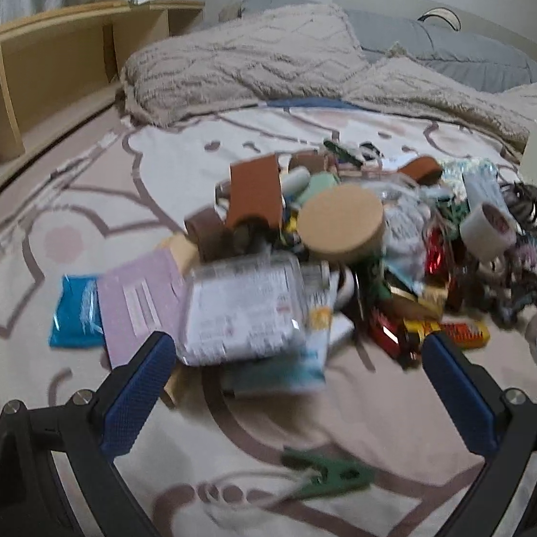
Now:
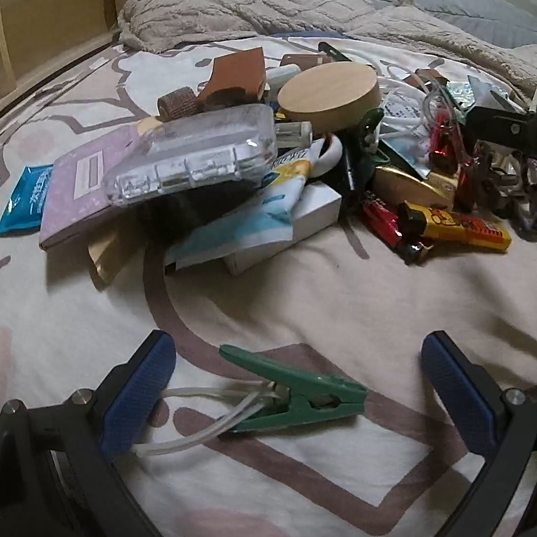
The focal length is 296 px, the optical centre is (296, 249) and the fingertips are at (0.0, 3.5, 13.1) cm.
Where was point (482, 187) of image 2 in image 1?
[469, 289]
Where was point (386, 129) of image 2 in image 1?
[389, 251]
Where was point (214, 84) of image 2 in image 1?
[237, 205]
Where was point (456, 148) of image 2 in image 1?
[447, 260]
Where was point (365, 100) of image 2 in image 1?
[373, 239]
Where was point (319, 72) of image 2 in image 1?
[332, 198]
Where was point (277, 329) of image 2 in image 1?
[313, 433]
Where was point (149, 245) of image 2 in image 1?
[203, 372]
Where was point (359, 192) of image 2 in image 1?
[367, 315]
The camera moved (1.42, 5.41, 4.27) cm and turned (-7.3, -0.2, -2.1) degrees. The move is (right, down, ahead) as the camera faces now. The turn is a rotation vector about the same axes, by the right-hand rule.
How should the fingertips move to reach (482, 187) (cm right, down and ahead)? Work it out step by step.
Match in image 1: (469, 289)
Lens distortion: too large to triangulate
Estimated depth ≈ 17.3 cm
Right of the camera ≈ 12.9 cm
Down from the camera ≈ -4.3 cm
Offset = (right, down, depth) − fingertips = (12.9, -4.3, 17.3) − (0.0, 3.5, 13.1) = (12.9, -7.8, 4.2) cm
Between the fingers? no
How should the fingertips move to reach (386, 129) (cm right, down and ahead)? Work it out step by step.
Match in image 1: (389, 251)
Lens distortion: too large to triangulate
Estimated depth ≈ 17.1 cm
Right of the camera ≈ 5.7 cm
Down from the camera ≈ -7.6 cm
Offset = (right, down, depth) − fingertips = (5.7, -7.6, 17.1) − (0.0, 3.5, 13.1) = (5.7, -11.1, 4.0) cm
Between the fingers? no
